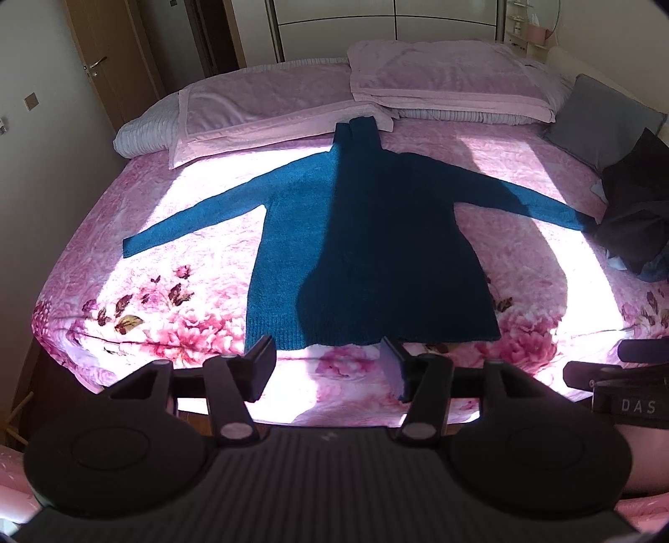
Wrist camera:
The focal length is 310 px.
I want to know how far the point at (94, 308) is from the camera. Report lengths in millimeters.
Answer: The camera is 586 mm from the point at (94, 308).
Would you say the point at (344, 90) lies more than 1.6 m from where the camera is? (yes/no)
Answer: No.
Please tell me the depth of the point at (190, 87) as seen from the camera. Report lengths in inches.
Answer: It's about 39.6 in away.
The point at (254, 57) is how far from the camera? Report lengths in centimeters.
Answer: Close to 187.2 cm.
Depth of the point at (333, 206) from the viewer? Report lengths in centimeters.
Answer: Estimated at 71.8 cm.
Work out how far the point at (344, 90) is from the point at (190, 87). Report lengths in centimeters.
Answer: Somewhere around 63.3 cm.
